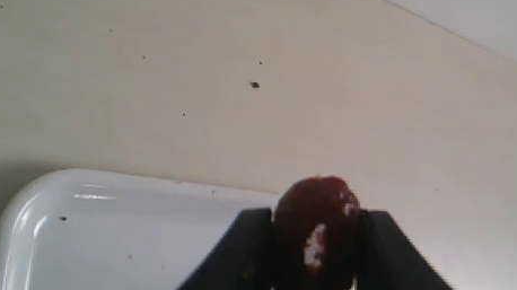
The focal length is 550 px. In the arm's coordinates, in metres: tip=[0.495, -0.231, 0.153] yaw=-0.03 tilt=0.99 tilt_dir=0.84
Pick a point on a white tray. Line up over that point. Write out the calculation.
White tray: at (95, 246)
Spot straight below the gripper: (33, 272)
Error right in the picture ≈ 0.025 m
Error up in the picture ≈ 0.013 m
Picture right, in the arm's axes = (cos(yaw), sin(yaw)) = (cos(-0.03), sin(-0.03)) = (1.000, -0.030)
Picture up, in the arm's axes = (-sin(yaw), cos(yaw)) = (0.030, 1.000)
Move = error right × picture right + error up × picture up = 0.025 × (1.000, -0.030) + 0.013 × (0.030, 1.000) = (0.025, 0.012) m
Target = tip + move = (0.495, -0.231) + (0.025, 0.012) = (0.520, -0.219) m
Length of the move = √(0.025² + 0.012²) = 0.028 m
Lined up before moving (within 0.02 m)? 0.028 ≥ 0.02, so no
